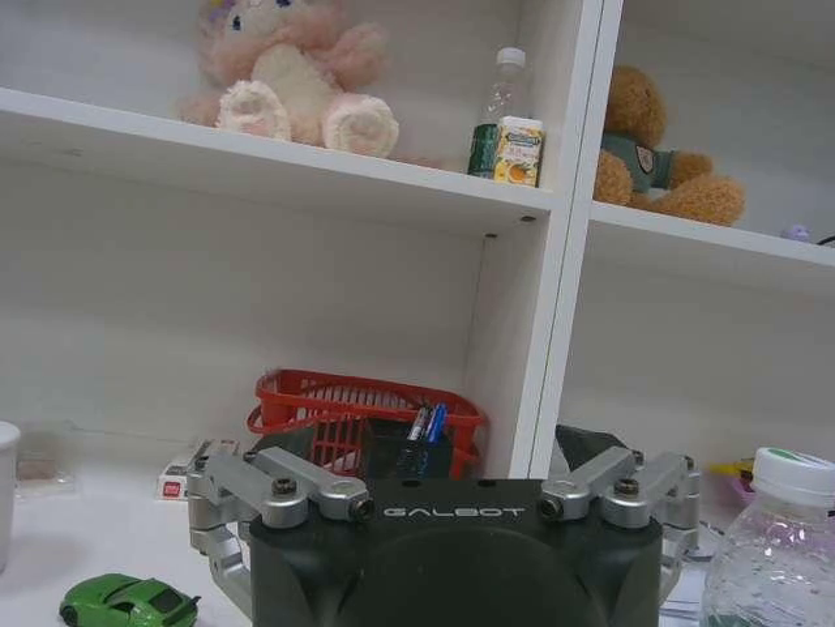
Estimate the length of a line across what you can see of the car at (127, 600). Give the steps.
Actual span ≈ 7.8 cm
Endpoints: (63, 600), (198, 600)
Span in the image = 198 - 63 = 135 px
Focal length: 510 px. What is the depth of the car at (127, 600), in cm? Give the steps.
Depth = focal length · actual span / span in the image = 510 · 7.8 / 135 = 29.5 cm
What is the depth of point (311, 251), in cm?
68.0
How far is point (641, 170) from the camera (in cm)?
63.3
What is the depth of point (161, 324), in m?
0.661
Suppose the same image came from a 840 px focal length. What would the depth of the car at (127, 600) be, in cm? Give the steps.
Depth = focal length · actual span / span in the image = 840 · 7.8 / 135 = 48.5 cm
